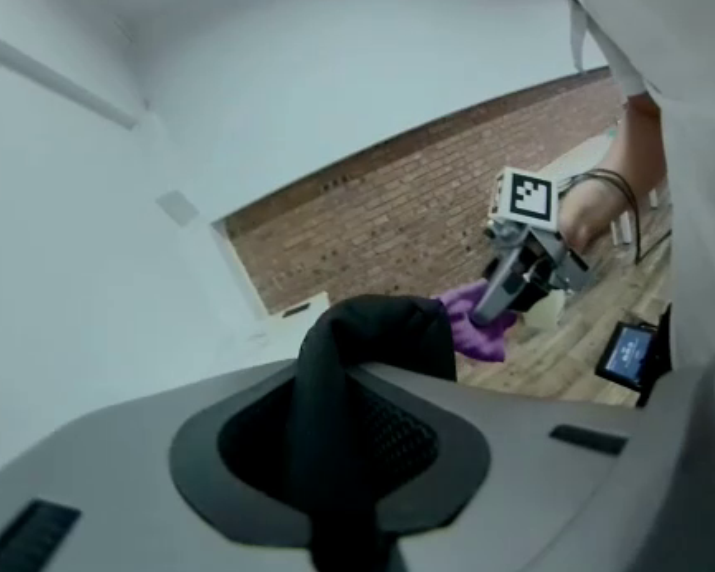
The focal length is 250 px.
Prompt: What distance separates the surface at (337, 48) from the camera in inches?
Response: 45.1

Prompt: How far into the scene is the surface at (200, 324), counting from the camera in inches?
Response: 42.9

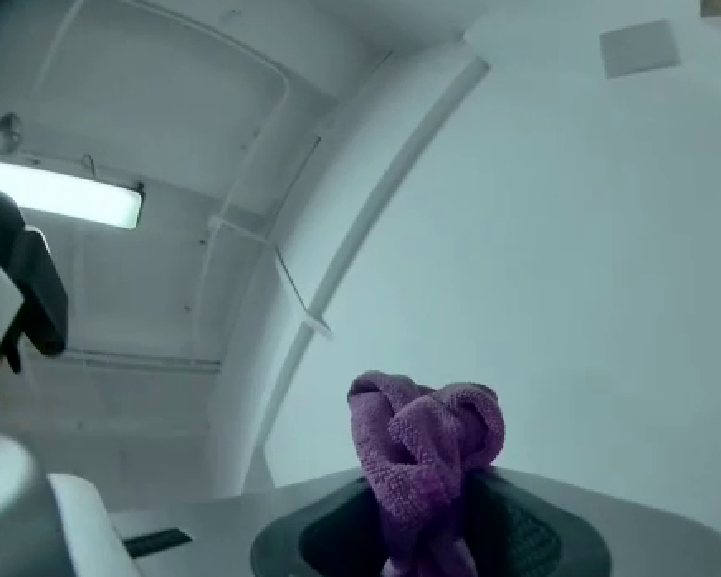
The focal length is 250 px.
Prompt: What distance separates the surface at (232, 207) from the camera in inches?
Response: 67.9

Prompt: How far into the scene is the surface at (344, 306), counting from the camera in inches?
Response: 38.1

